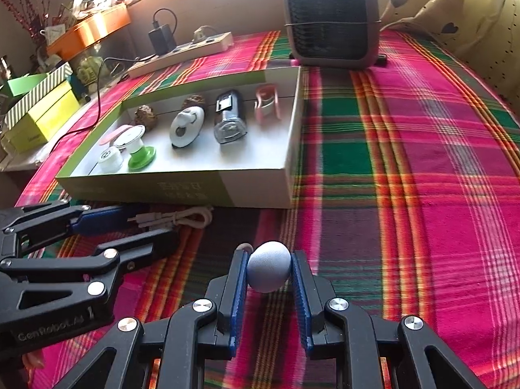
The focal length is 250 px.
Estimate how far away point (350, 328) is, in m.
0.065
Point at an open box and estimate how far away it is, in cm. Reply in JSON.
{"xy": [252, 190], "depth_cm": 14.7}
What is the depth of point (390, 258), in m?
0.123
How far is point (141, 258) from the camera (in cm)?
11.6
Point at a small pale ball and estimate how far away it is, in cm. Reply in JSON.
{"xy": [269, 267], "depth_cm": 10.8}
